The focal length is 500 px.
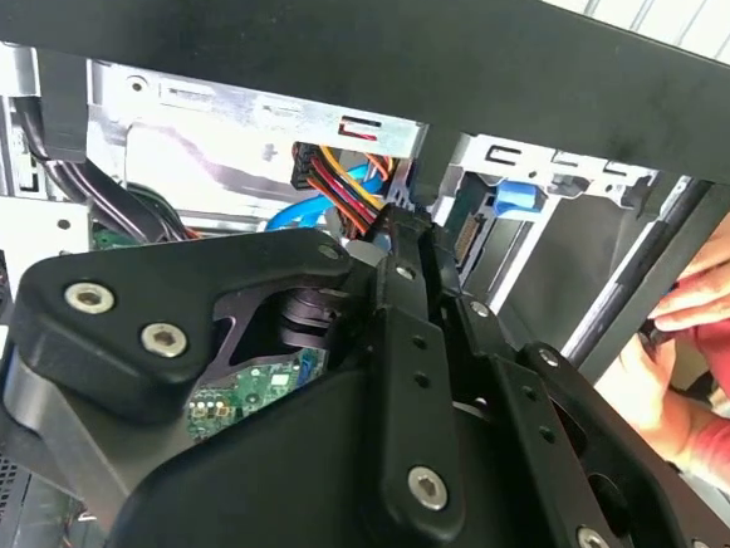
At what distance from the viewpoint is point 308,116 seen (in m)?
0.13

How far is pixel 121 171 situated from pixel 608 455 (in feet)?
0.76

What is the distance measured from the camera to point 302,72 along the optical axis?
0.12 metres

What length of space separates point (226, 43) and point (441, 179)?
7.2 centimetres

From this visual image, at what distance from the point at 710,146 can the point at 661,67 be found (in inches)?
1.68

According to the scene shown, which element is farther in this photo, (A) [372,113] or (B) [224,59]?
(A) [372,113]

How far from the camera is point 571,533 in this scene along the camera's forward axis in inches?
2.67

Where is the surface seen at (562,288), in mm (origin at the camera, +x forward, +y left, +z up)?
(260, -104, -8)

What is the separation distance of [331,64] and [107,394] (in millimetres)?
89

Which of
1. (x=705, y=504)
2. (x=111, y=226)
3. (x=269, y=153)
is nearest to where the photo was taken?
(x=705, y=504)

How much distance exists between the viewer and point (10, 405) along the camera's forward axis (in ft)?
0.25

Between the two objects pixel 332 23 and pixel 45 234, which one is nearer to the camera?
pixel 332 23

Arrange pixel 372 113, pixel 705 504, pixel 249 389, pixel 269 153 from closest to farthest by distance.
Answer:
pixel 705 504
pixel 372 113
pixel 269 153
pixel 249 389

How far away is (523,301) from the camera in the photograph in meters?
0.30

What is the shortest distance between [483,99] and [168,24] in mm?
80

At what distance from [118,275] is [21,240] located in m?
0.08

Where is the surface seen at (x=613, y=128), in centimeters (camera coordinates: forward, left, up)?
(15.1, -7.7, 4.5)

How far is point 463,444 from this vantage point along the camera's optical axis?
0.280ft

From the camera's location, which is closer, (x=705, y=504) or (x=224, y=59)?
(x=705, y=504)

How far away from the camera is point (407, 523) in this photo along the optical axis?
60 mm

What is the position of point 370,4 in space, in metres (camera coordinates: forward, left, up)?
(0.114, -0.001, 0.063)

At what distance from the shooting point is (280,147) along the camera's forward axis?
316 mm

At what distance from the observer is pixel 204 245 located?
0.320 ft
